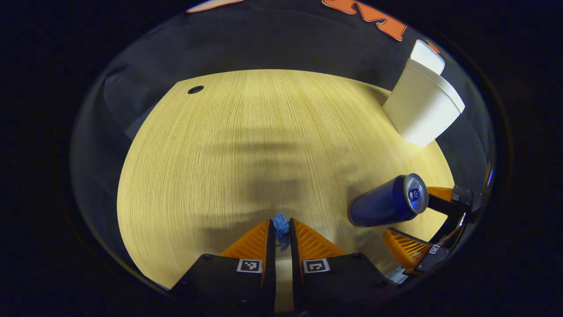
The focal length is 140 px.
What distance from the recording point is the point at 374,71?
31.8cm

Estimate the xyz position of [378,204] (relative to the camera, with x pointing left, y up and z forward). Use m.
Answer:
(-0.102, -0.051, 0.116)

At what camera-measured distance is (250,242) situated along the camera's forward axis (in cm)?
8.7

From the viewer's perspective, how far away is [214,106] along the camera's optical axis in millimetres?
252

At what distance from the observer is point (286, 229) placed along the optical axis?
116 millimetres

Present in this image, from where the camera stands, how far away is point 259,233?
10.3 cm

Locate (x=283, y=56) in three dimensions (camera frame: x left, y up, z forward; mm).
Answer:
(-7, 362, 316)

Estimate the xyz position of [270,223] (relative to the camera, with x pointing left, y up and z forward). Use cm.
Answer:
(1.0, -6.7, 12.3)

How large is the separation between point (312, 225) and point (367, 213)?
0.072 m

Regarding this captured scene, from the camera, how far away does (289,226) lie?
0.391 feet

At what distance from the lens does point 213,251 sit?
132 mm

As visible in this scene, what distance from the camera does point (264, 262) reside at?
63 mm

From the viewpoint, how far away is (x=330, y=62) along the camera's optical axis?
1.108ft
